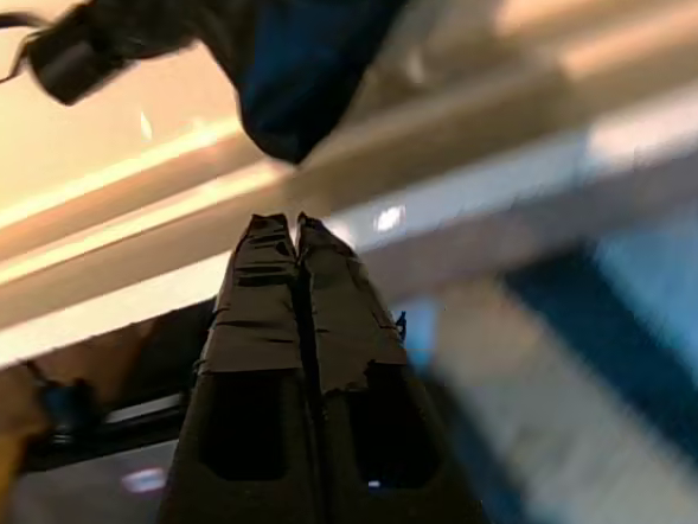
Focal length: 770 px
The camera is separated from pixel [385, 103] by 41.2 centimetres.
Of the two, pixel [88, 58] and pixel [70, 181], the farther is pixel [70, 181].
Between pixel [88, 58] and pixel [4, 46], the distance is 8.2 centimetres.
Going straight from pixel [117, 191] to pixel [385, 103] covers 16.4 centimetres.
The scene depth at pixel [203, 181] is 43.1 centimetres.
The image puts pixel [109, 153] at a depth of 43.8 centimetres.
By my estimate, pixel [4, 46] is 41.1 centimetres from the camera.
